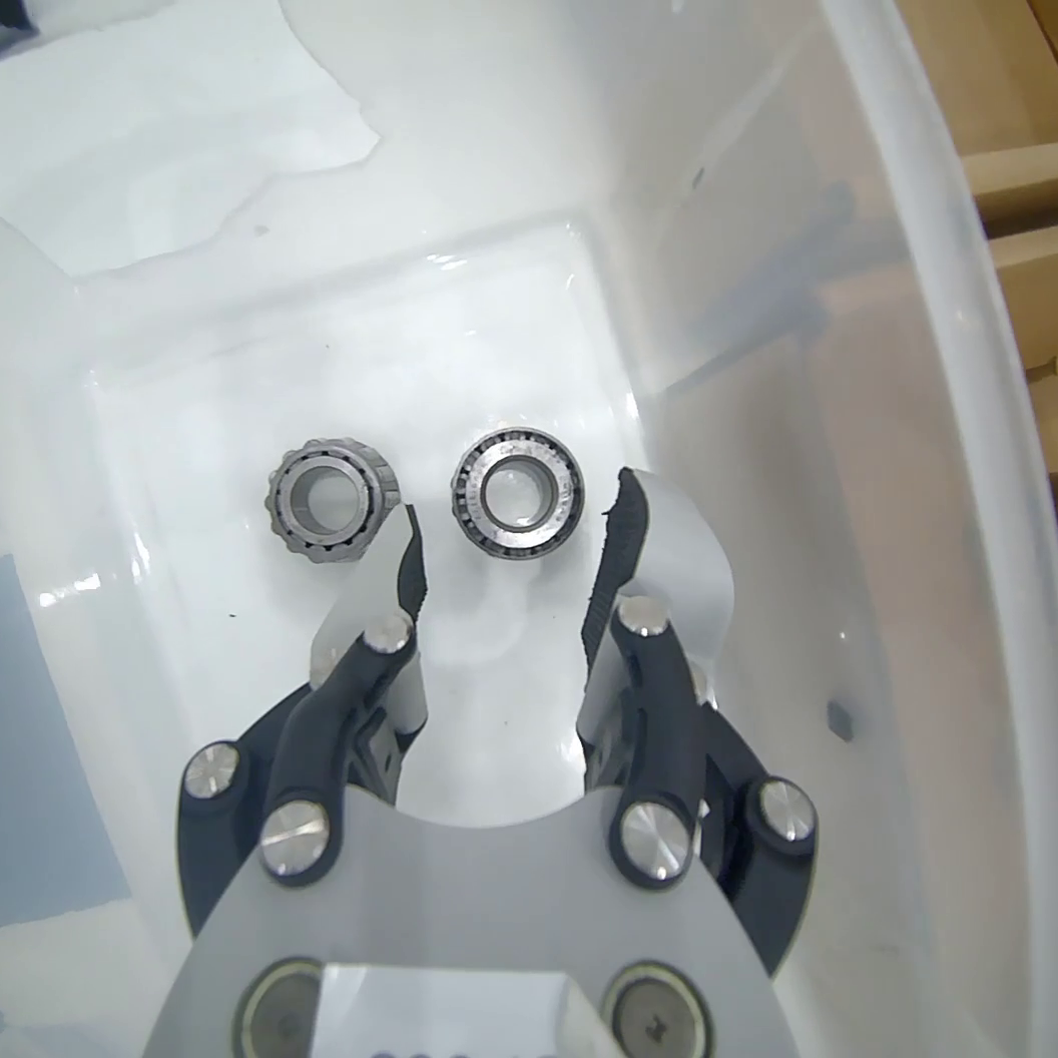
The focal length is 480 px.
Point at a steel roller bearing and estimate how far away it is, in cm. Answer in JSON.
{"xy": [333, 490], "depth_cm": 14.7}
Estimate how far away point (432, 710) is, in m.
0.154
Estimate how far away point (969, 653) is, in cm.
6.9
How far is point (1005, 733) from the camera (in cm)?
6.6
